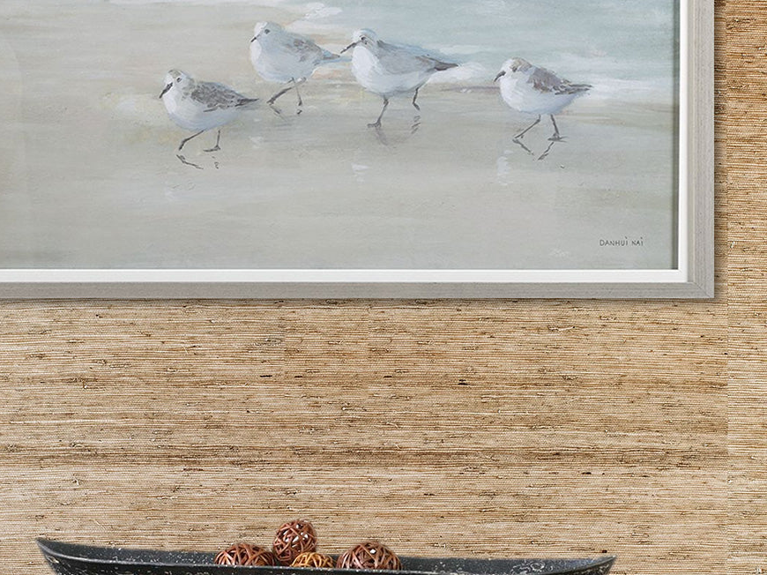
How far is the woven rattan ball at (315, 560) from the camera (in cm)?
241.6
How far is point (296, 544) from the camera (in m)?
2.443
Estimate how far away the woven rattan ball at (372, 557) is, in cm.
241.5
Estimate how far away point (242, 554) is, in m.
2.430
